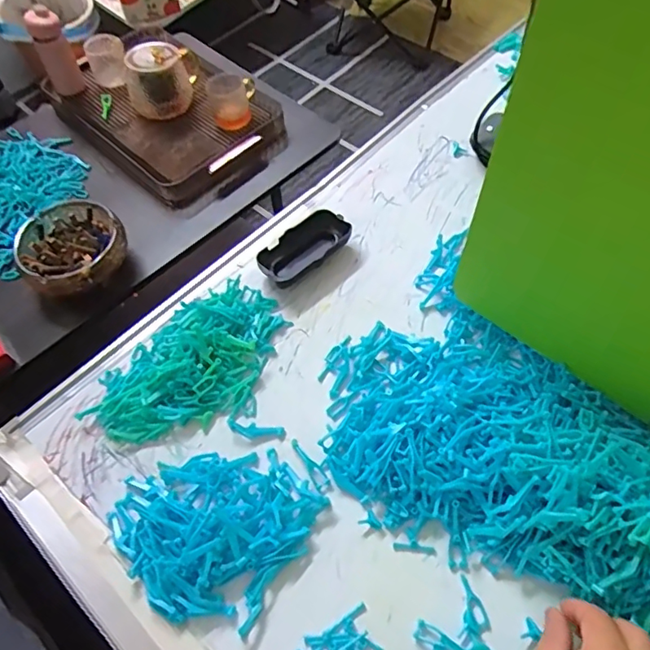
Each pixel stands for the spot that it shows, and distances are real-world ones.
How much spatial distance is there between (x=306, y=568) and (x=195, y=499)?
0.362 feet

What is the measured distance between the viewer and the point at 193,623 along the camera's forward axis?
42.2 cm

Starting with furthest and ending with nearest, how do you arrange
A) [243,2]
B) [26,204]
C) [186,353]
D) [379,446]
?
1. [243,2]
2. [26,204]
3. [186,353]
4. [379,446]

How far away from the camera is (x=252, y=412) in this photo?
0.518 meters

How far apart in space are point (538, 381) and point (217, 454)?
0.992ft

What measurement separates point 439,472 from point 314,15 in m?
1.656

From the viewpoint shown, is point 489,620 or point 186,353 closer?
point 489,620

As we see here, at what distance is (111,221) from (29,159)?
272 millimetres

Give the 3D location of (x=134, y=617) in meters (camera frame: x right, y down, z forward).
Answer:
(-0.147, 0.227, 0.424)

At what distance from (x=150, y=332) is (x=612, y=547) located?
0.453m

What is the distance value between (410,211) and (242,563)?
1.400 feet

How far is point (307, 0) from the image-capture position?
66.78 inches

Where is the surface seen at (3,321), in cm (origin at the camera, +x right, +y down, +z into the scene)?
(-43.1, -0.5, 73.5)

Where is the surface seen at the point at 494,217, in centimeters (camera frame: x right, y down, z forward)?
(16.9, -10.7, 54.5)

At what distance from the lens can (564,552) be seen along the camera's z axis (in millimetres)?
420

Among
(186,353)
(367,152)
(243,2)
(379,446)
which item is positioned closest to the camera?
(379,446)

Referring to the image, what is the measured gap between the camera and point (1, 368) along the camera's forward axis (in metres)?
0.699

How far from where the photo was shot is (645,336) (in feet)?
1.826

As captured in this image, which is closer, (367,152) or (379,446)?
(379,446)

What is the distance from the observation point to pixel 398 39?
166.7 centimetres

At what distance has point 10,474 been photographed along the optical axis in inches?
19.17

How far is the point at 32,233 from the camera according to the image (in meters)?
0.757

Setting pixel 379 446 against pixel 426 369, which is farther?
pixel 426 369
